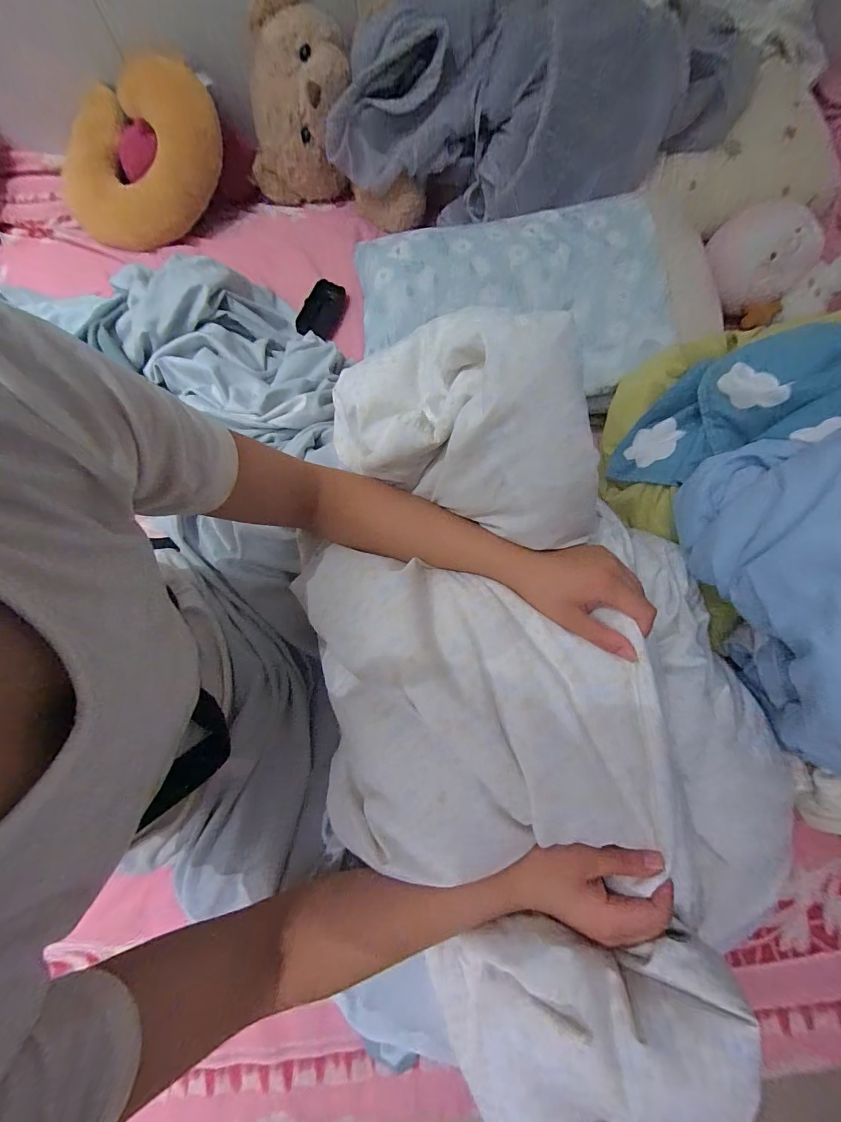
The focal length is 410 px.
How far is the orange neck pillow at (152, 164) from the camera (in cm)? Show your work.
Edges: (142, 52), (142, 252)
Actual span ≈ 36.3 cm
Apparent span = 252 − 52 = 200 px
Distance = focal length × actual span ÷ apparent span = 410 × 36.3 ÷ 200 = 74.4 cm
